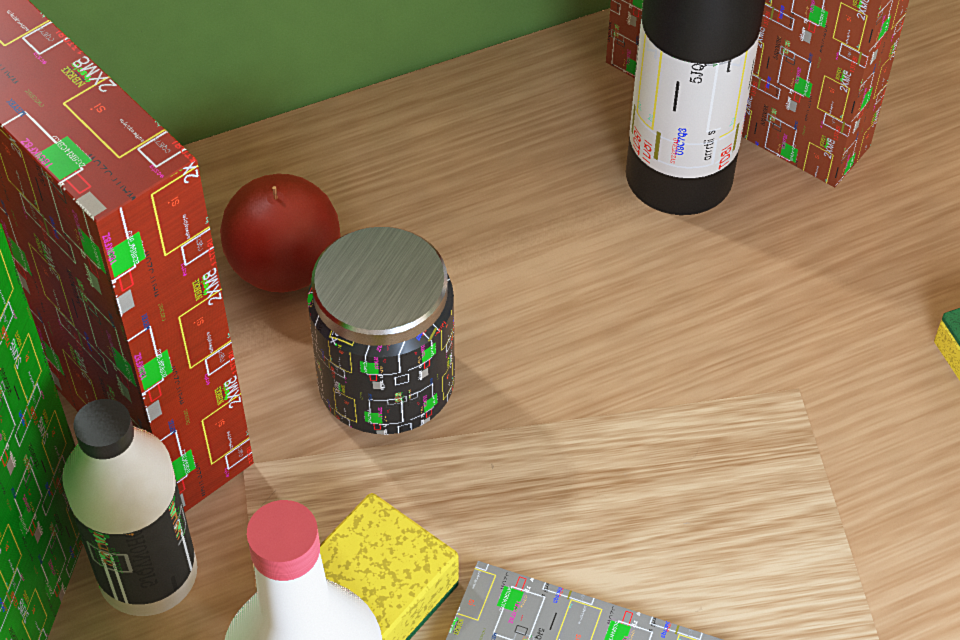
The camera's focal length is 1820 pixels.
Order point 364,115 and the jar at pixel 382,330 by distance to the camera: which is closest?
jar at pixel 382,330

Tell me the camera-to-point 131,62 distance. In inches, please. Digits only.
48.1

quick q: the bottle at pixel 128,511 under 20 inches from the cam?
No.

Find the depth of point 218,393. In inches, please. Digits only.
41.8

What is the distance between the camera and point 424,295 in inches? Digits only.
42.6

